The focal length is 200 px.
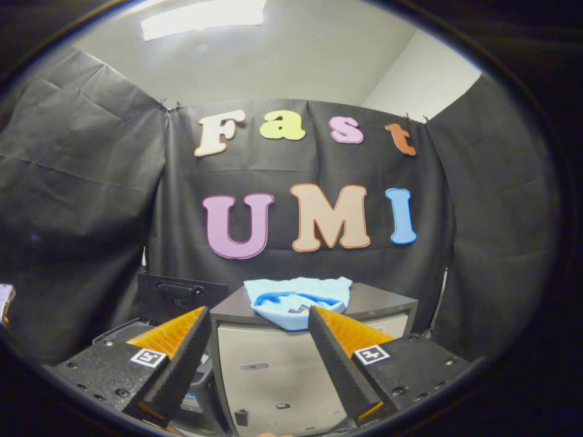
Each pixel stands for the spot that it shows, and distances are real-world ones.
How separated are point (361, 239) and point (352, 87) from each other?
1712mm

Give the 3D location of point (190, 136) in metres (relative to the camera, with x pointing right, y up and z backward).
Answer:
(-0.510, 0.502, -0.863)

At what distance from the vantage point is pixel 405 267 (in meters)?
0.760

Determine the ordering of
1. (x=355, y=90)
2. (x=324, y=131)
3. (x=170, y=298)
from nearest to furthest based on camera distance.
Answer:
(x=170, y=298) < (x=324, y=131) < (x=355, y=90)

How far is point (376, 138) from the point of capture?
0.902 meters

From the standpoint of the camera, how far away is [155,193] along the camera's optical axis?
74.7 cm

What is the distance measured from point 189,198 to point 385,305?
0.844 m

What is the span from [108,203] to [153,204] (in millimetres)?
236

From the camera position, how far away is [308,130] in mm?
881

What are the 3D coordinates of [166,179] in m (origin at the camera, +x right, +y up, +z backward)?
(-0.577, 0.216, -0.782)

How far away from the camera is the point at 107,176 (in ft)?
1.678

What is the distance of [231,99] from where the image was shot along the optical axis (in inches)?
38.13

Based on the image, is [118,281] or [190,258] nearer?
[118,281]

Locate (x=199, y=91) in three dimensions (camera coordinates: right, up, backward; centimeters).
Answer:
(-75.9, 132.4, -128.7)

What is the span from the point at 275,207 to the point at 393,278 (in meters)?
0.616

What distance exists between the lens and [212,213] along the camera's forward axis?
0.783m

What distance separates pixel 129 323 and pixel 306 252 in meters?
0.711

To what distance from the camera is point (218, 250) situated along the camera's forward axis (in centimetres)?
76.0

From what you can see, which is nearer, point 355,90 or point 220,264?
point 220,264

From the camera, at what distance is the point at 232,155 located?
83.9cm

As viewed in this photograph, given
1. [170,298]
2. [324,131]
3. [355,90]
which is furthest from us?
[355,90]

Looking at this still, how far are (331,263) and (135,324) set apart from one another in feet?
2.496

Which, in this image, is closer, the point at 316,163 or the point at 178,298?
the point at 178,298
